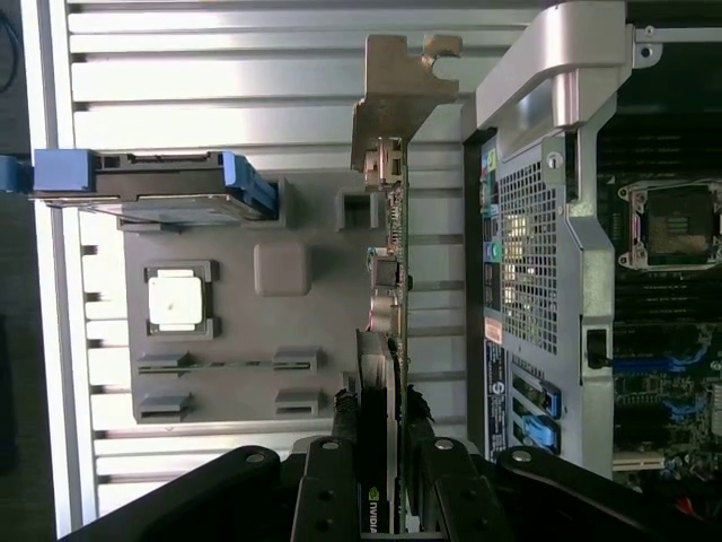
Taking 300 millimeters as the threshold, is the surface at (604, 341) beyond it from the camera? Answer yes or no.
no
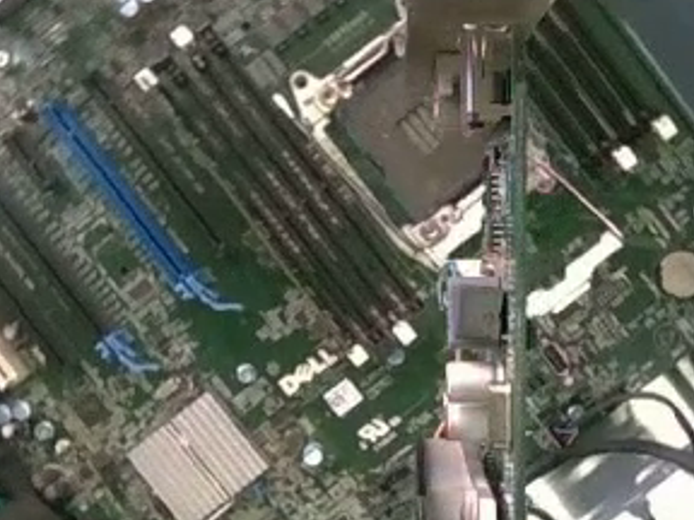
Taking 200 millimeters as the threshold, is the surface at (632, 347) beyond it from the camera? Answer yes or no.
yes
